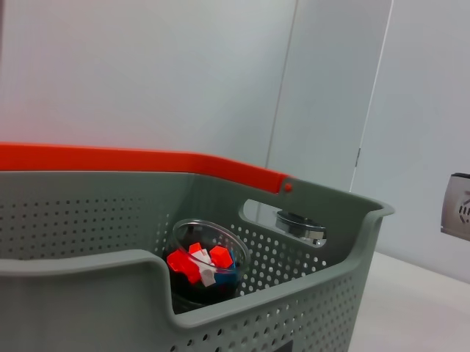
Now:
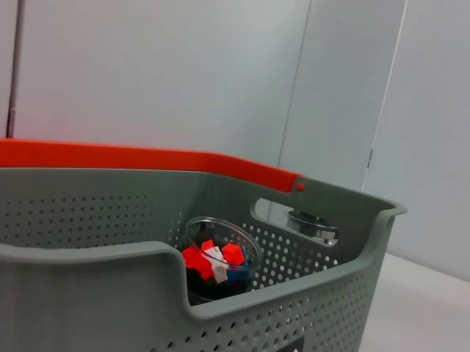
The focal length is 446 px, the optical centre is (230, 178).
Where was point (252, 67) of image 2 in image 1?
[239, 67]
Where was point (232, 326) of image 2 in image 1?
[219, 333]
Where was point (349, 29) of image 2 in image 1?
[336, 28]
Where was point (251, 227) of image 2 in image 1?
[239, 229]
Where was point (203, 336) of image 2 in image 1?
[188, 344]
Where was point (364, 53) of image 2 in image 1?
[351, 52]
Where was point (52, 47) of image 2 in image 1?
[34, 47]
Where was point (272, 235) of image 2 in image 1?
[261, 237]
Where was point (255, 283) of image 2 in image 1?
[243, 285]
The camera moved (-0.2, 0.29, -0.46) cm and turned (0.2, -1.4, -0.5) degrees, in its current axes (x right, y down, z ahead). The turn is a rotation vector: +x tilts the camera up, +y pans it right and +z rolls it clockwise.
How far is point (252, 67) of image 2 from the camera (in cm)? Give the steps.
In image 1: (239, 67)
Lens distortion: small
Without the rotation = (239, 67) rotated by (-0.2, 1.4, 0.5) degrees = (251, 69)
Disparity in y = 69 − 67 = 2 px, too small to triangulate
Depth ≈ 59.4 cm
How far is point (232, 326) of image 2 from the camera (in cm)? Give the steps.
In image 1: (219, 333)
Lens distortion: small
Without the rotation = (219, 333) rotated by (-0.2, 1.4, 0.5) degrees = (229, 335)
Disparity in y = 335 − 326 = 9 px, too small to triangulate
Depth ≈ 23.8 cm
